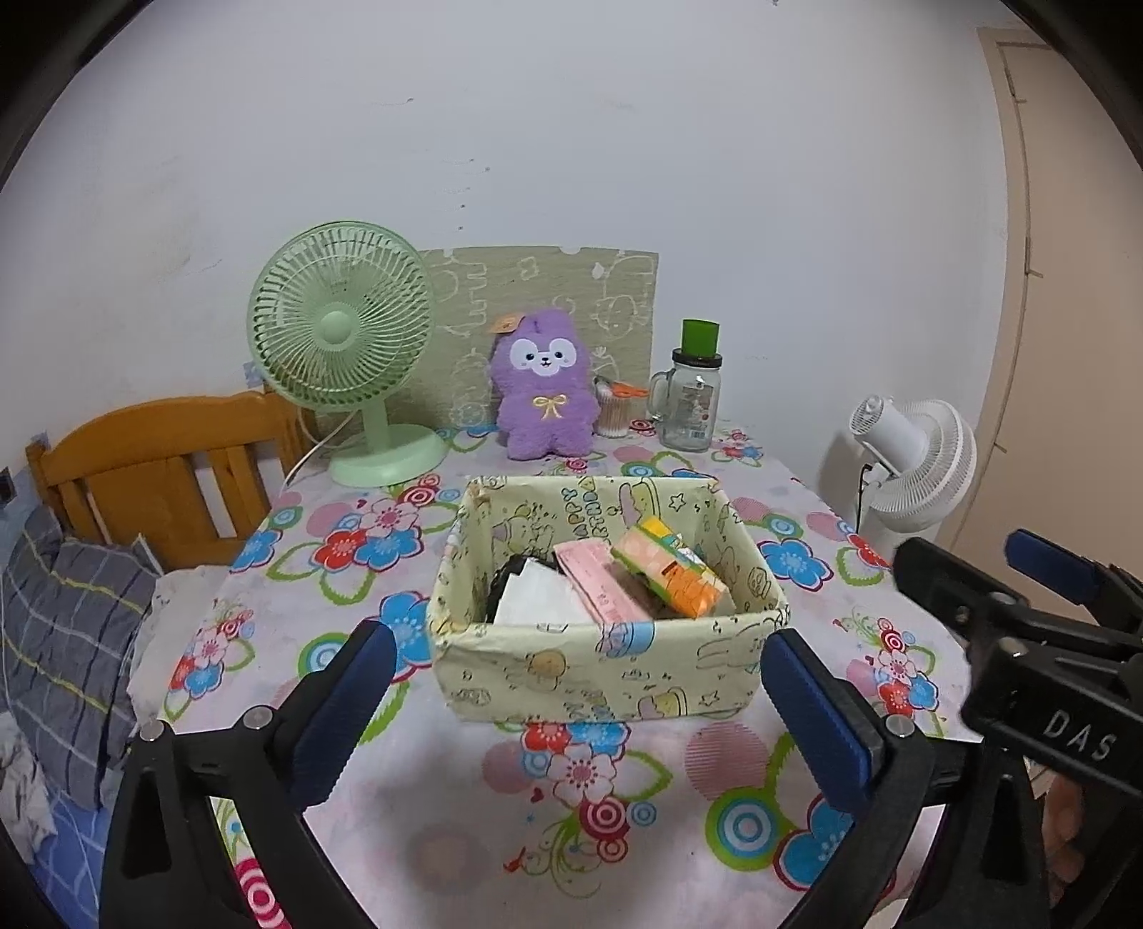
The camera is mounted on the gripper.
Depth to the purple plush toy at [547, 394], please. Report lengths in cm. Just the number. 56.0
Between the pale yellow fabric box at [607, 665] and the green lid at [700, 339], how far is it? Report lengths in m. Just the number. 0.475
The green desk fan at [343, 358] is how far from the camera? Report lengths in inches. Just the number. 15.4
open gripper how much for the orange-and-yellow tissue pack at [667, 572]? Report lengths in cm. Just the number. 3.2
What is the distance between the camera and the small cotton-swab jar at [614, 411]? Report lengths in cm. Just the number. 63.5
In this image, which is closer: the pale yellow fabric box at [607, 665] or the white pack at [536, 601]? pale yellow fabric box
